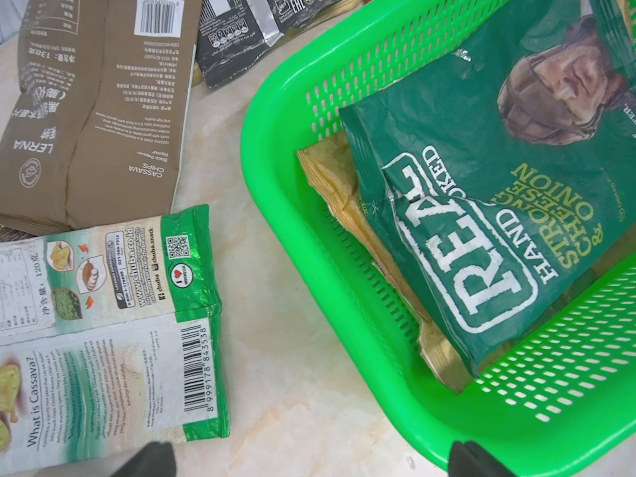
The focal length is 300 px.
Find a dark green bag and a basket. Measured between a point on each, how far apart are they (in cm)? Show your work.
Dark green bag: pixel (519, 148), depth ≈ 21.7 cm
Basket: pixel (623, 352), depth ≈ 16.8 cm
Difference across the image ≈ 12.9 cm
Depth difference = 21.7 - 16.8 = 4.9 cm
Total distance = √(difference across the image² + depth difference²) = √(12.9² + 4.9²) = 13.8 cm
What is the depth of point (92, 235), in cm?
24.8
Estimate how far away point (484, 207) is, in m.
0.194
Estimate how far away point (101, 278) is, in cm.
24.6
